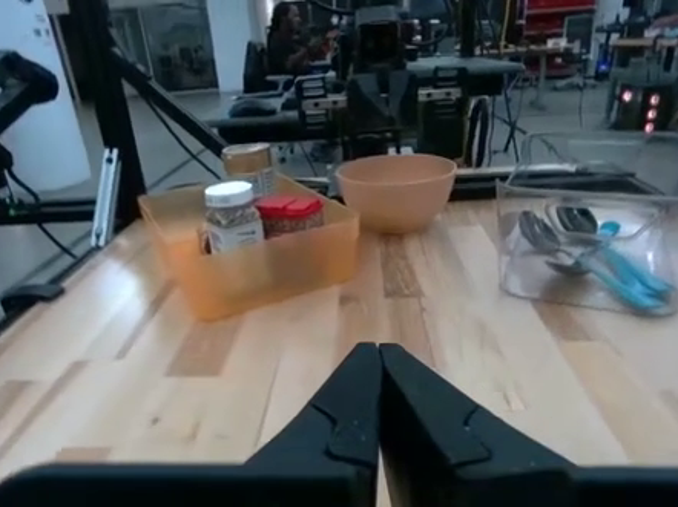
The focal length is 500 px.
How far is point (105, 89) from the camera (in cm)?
68.7
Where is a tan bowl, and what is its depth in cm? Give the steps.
Position in the image: (396, 187)
Opposite edges: (341, 193), (450, 193)
Span in the image = 450 - 341 = 109 px
Real span: about 13.1 cm
Depth = focal length * real span / span in the image = 500 * 13.1 / 109 = 60.1 cm
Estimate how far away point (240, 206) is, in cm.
46.5
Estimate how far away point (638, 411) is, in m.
0.324
